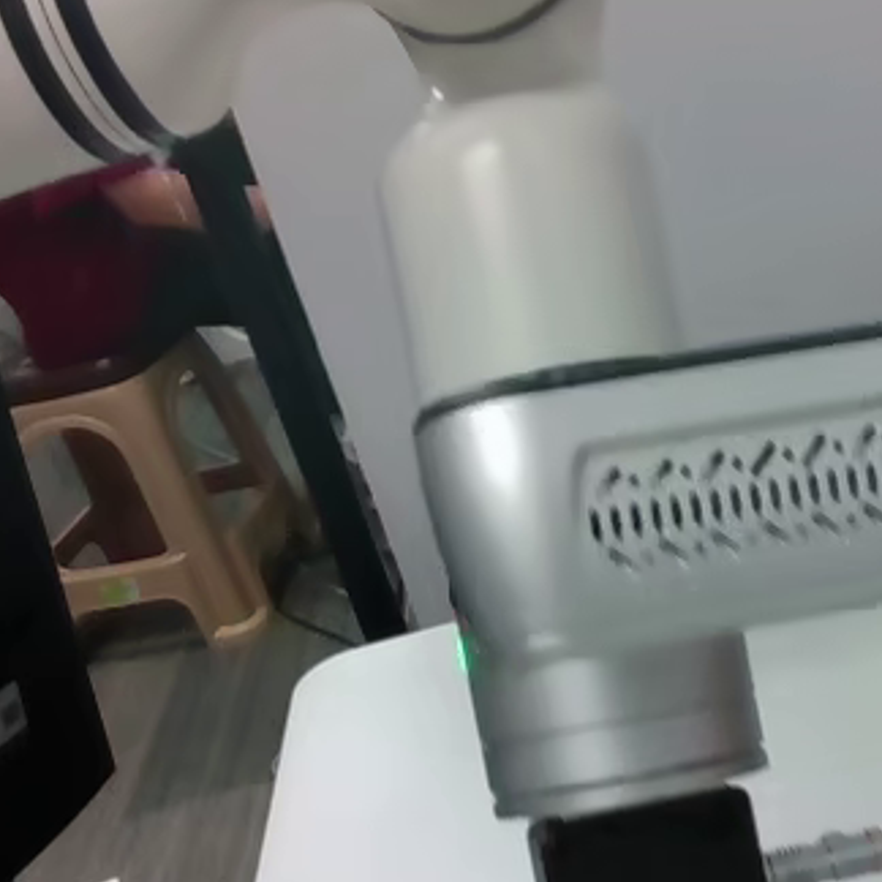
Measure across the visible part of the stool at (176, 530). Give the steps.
Real size ≈ 43.4 cm
Edges: (125, 356), (209, 641)
Size in the image = √((209 − 125)² + (641 − 356)²) = 297 px
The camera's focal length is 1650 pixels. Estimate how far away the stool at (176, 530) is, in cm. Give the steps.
Distance = focal length × real size / size in the image = 1650 × 43.4 / 297 = 241.1 cm
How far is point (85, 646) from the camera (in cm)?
257.6
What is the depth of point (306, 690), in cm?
76.3
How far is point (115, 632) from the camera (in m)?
2.581
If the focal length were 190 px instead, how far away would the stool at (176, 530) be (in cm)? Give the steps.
Distance = focal length × real size / size in the image = 190 × 43.4 / 297 = 27.8 cm
